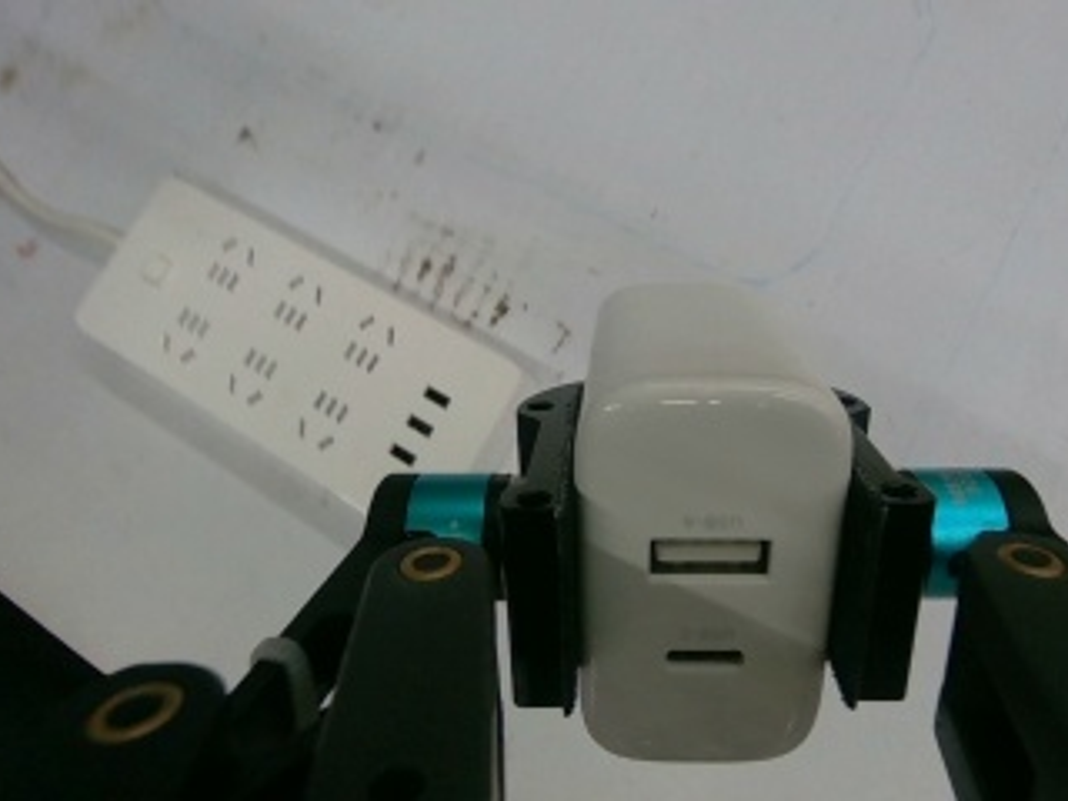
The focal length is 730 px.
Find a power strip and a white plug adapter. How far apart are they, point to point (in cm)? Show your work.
Power strip: at (368, 392), depth ≈ 31.2 cm
White plug adapter: at (715, 425), depth ≈ 7.9 cm
Difference across the image ≈ 11.5 cm
Depth difference = 31.2 − 7.9 = 23.3 cm
Straight-line distance = √(difference across the image² + depth difference²) = √(11.5² + 23.3²) = 26.0 cm
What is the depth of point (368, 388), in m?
0.312
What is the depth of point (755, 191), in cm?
33.3
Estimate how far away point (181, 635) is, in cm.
33.3
